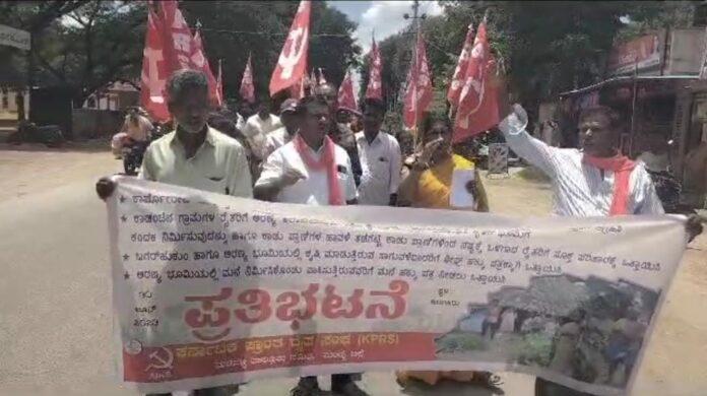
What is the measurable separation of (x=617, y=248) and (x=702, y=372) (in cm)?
213

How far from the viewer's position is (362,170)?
5.22 metres

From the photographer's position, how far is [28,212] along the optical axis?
958cm

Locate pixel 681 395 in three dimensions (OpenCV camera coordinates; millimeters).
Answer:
(1854, 1118, 4180)

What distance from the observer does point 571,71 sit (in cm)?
427

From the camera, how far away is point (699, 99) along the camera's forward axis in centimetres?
1417

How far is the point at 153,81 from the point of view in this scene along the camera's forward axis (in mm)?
3500

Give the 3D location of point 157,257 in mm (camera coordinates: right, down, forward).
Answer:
(-762, 232, 2879)

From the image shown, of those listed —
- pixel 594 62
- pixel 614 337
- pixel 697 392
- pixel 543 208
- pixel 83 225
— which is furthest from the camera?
pixel 543 208

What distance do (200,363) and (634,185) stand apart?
6.34ft

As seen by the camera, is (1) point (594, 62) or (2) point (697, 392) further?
(1) point (594, 62)

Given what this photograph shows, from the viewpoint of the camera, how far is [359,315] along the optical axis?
10.2 ft

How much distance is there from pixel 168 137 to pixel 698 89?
12858 mm

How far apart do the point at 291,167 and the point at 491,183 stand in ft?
52.3

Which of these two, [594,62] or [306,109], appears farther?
[594,62]

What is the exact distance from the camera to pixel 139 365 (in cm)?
289

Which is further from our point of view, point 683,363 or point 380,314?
point 683,363

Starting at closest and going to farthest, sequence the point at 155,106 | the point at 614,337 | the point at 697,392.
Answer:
1. the point at 614,337
2. the point at 155,106
3. the point at 697,392

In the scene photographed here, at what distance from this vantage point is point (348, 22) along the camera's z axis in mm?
2297

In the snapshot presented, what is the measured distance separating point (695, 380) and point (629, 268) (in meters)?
1.89

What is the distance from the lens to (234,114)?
24.8 feet

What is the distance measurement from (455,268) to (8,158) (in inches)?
691

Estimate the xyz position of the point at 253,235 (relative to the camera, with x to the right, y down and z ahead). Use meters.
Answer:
(-0.40, 0.15, 2.97)
